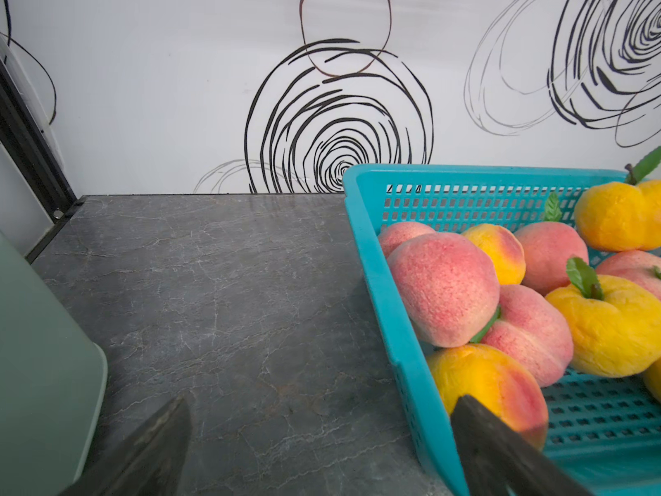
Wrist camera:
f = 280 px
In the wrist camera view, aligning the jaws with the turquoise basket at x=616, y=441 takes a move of 221 millimetres to the right and 124 millimetres down.
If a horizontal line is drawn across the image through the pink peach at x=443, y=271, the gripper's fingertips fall below it.
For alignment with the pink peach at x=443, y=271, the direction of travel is right.
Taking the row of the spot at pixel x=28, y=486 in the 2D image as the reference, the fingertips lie above it.
